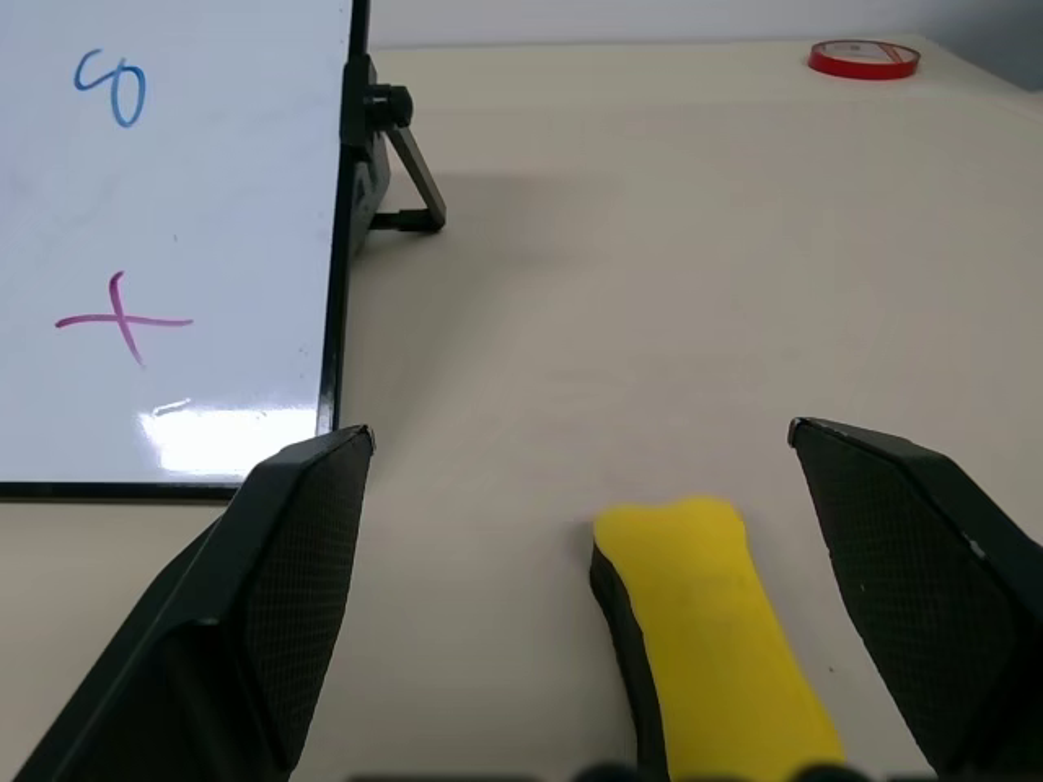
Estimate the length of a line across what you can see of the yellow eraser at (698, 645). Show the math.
Physical size: about 3.9 cm
Opposite edges: (620, 666), (779, 625)
Apparent size = sqrt((779 - 620)^2 + (666 - 625)^2) = 164 px
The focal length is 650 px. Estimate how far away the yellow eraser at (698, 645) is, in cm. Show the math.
Distance from the camera = focal length * physical size / apparent size = 650 * 3.9 / 164 = 15.5 cm
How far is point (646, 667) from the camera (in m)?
0.144
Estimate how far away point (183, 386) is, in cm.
19.6
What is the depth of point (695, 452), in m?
0.213
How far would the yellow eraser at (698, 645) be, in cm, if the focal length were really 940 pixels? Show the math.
Distance from the camera = focal length * physical size / apparent size = 940 * 3.9 / 164 = 22.4 cm
